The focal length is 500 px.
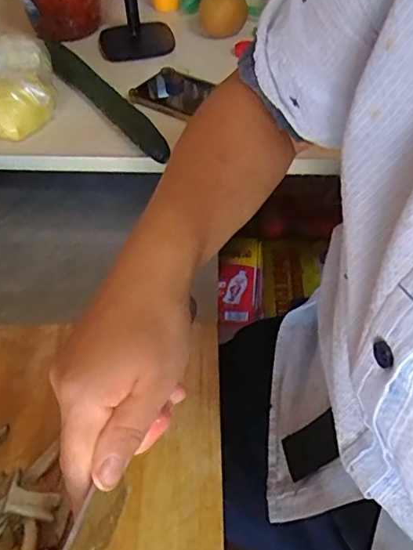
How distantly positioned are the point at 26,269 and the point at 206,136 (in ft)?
0.882

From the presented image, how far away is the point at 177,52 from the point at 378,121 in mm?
524

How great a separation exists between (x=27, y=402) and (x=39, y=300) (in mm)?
113

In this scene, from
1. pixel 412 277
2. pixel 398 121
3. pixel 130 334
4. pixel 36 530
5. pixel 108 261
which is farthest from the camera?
pixel 108 261

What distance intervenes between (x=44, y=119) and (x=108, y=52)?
18.7 cm

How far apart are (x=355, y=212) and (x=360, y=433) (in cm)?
12.6

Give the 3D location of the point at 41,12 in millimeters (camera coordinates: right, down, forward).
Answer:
(-235, -373, 680)

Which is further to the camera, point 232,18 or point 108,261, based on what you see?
point 232,18

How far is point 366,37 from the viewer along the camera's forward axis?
25.5 centimetres

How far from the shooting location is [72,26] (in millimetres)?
708

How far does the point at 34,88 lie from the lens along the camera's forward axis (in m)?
0.544

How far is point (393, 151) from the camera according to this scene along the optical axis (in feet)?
0.748

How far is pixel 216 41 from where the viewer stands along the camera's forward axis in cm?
68.7

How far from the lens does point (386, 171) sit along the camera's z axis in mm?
231

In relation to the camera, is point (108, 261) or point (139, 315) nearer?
point (139, 315)

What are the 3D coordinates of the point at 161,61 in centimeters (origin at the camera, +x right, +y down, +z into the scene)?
(-6.0, -28.8, 65.1)

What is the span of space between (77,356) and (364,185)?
0.164 m

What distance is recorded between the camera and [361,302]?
0.792 feet

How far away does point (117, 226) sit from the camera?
1.805ft

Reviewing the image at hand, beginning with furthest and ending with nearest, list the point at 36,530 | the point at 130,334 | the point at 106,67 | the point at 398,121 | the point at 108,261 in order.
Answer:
the point at 106,67 → the point at 108,261 → the point at 36,530 → the point at 130,334 → the point at 398,121

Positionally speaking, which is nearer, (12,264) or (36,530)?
(36,530)

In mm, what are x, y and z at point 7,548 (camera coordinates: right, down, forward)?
(-124, 169, 317)

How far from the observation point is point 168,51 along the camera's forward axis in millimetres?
690
